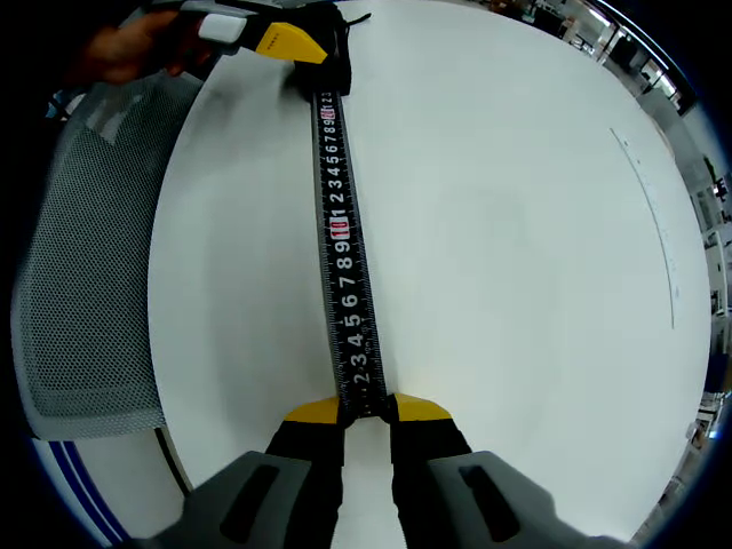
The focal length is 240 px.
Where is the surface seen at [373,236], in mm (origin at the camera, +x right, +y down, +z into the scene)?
(2, -27, 141)

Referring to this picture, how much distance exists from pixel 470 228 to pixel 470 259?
0.066ft

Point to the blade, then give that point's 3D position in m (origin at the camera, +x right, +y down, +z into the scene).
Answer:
(344,263), at (-0.013, -0.010, 0.124)

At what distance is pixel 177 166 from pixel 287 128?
124 mm

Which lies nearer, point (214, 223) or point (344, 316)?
point (344, 316)

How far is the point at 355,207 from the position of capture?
0.13m

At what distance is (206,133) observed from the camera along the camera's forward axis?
0.17 meters

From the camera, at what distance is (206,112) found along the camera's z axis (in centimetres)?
17.4

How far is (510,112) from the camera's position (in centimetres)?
15.6

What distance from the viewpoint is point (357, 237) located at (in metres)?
0.13

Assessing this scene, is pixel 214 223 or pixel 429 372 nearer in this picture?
pixel 429 372

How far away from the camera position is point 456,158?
0.15m

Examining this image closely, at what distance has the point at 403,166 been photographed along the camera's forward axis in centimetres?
14.8

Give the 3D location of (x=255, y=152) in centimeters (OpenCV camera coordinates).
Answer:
(-9.0, -10.3, 15.6)

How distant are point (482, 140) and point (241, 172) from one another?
0.19m

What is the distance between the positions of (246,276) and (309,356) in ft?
0.21

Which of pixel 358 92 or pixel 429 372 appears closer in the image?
pixel 429 372

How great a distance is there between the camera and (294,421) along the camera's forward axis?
81 millimetres
